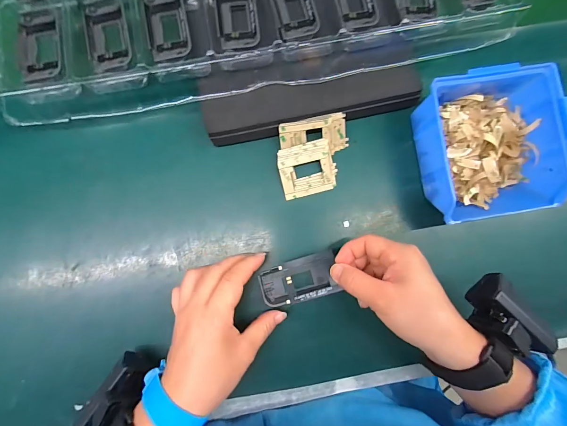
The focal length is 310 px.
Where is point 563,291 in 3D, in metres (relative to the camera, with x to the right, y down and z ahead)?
(0.329, 0.093, 0.342)

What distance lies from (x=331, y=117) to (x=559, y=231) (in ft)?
1.021

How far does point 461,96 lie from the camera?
305mm

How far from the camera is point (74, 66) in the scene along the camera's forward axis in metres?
0.283

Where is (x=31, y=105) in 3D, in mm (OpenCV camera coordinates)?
(-227, -97, 295)

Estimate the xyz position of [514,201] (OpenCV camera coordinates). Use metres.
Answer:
(0.255, -0.012, 0.327)

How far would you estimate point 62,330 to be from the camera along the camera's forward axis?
0.316 metres

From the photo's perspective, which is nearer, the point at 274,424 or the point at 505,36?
the point at 274,424

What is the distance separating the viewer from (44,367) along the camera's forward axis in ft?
1.023

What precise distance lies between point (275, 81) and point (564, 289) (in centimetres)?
40.1

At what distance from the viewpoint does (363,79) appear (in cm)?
30.4

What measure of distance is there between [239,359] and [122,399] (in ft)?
0.331

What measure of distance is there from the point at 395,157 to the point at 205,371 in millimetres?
294

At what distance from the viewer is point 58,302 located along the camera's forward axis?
0.319 m

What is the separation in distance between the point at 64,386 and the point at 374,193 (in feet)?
1.278

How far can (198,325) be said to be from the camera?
0.813 ft

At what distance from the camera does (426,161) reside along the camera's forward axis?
1.021 feet

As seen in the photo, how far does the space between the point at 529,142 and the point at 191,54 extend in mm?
343

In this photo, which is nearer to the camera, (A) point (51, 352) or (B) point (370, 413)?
(B) point (370, 413)

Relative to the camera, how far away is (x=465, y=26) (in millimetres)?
304
